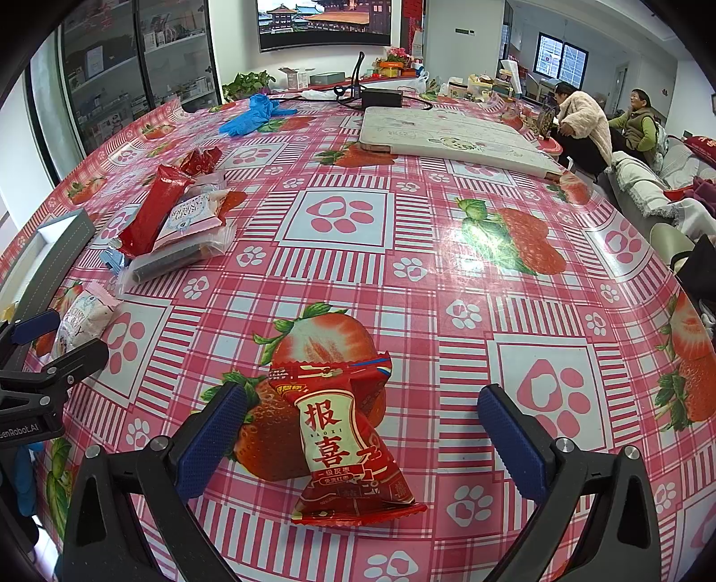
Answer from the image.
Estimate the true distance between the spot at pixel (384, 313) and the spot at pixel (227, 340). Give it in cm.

8.0 centimetres

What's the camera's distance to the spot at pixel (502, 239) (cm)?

17.0 centimetres

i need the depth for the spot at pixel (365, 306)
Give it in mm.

138 millimetres

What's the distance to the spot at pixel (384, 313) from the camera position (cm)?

13.6 centimetres

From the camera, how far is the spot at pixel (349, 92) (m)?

0.417 metres

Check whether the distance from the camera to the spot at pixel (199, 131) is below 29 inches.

yes

